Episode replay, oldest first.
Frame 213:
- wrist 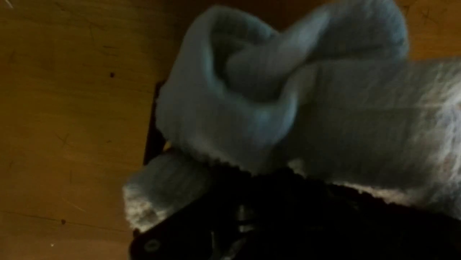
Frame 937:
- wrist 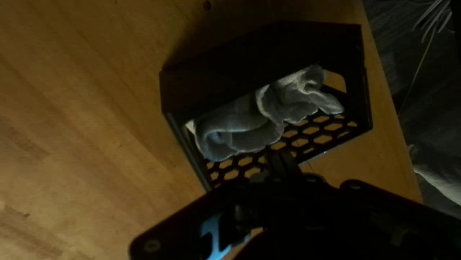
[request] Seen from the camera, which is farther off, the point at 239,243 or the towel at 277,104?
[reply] towel at 277,104
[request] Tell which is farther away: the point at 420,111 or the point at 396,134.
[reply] point at 420,111
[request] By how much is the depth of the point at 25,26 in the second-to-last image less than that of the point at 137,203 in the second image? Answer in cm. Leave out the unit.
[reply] 10
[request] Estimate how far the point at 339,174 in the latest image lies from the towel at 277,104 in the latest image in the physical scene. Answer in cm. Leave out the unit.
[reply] 22
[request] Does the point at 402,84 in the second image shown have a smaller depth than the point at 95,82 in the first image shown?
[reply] No.
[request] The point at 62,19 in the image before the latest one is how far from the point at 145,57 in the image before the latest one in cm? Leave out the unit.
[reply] 8
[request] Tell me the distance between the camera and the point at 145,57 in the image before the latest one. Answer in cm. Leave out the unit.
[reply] 24
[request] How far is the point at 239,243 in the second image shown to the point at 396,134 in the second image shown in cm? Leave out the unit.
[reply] 36
